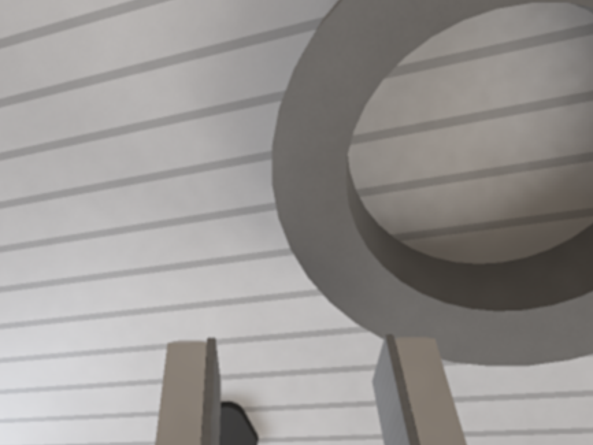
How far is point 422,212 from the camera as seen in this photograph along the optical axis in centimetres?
15.9

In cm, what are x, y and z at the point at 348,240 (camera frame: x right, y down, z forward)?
(1.3, 0.5, 13.9)

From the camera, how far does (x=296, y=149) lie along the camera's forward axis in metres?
0.129

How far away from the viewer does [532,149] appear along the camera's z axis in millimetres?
148

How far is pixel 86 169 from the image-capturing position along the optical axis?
0.537 ft

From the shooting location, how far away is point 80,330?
19.6 cm

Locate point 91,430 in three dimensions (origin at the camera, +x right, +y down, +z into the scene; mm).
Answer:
(-89, 90, 221)

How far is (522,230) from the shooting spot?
0.159m

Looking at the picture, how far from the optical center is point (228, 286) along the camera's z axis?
17.9 centimetres

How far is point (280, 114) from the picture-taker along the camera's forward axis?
0.410 ft

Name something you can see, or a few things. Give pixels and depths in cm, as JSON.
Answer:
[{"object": "key", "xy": [240, 444], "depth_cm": 20.9}]
